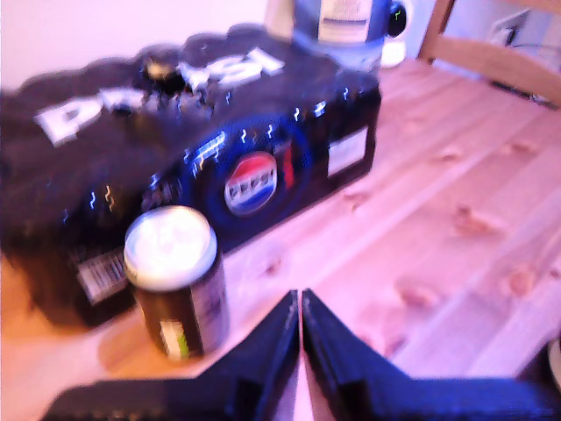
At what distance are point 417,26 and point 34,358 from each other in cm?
86.7

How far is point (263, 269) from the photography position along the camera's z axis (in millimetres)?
386

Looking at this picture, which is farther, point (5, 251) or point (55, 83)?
point (55, 83)

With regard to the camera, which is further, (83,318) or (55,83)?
(55,83)

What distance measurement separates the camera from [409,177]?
500 mm

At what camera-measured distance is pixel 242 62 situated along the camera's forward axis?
45.7 centimetres

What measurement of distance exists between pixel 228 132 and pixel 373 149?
0.205 m

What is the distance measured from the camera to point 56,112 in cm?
36.2

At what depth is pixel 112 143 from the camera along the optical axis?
1.080ft

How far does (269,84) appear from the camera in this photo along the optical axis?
418 millimetres

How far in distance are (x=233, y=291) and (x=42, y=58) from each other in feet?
1.124

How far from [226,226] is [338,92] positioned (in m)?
0.180

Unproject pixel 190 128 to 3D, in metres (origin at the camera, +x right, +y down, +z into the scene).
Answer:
(-0.084, -0.076, 0.347)

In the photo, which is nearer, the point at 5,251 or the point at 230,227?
the point at 5,251

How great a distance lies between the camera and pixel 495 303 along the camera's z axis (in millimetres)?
364

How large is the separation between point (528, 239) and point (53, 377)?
46.2 cm

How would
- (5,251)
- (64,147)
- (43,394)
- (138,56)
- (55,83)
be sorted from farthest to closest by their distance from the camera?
(138,56)
(55,83)
(64,147)
(43,394)
(5,251)

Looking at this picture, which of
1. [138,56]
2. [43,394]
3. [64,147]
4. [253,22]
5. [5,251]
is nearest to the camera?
[5,251]

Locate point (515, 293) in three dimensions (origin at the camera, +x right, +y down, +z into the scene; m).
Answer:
(0.214, 0.073, 0.372)

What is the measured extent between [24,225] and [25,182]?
47mm

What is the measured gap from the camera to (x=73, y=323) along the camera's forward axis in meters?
0.318

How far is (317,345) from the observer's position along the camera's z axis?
9.4cm

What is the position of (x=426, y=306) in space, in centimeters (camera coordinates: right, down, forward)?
(12.7, 8.2, 36.0)
